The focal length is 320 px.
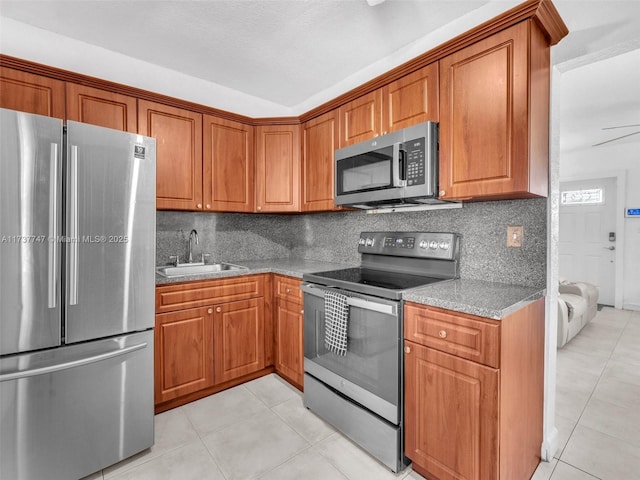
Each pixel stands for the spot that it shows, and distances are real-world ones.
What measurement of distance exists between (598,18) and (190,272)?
303 centimetres

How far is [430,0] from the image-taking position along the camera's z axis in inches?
73.2

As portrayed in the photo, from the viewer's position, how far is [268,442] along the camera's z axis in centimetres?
185

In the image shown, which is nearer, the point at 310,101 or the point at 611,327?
the point at 310,101

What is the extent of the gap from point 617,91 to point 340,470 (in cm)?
412

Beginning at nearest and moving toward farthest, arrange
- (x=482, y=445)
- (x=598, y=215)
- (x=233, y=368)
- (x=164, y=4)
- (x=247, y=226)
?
(x=482, y=445), (x=164, y=4), (x=233, y=368), (x=247, y=226), (x=598, y=215)

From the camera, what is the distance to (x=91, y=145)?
1.54 m

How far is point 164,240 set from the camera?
8.71ft

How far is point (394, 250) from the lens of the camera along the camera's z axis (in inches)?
90.4

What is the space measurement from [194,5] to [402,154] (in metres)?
1.53

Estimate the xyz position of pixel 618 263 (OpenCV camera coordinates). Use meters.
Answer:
(4.52, 0.36, 4.81)

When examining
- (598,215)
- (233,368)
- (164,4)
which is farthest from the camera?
(598,215)

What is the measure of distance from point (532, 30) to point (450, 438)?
188cm

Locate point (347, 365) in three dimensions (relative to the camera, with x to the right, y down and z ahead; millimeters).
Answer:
(159, 727, 1840)

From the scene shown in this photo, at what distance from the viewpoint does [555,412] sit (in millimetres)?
2135

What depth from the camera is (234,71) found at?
270 cm

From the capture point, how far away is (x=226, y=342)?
2381mm

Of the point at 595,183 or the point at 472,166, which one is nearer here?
the point at 472,166

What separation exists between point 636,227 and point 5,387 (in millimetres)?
6893

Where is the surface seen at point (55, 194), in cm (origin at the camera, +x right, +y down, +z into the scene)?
(-120, -21, 144)

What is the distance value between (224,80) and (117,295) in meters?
2.13

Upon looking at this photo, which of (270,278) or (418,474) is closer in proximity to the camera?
(418,474)

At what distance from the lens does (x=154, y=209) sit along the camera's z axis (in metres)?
1.76
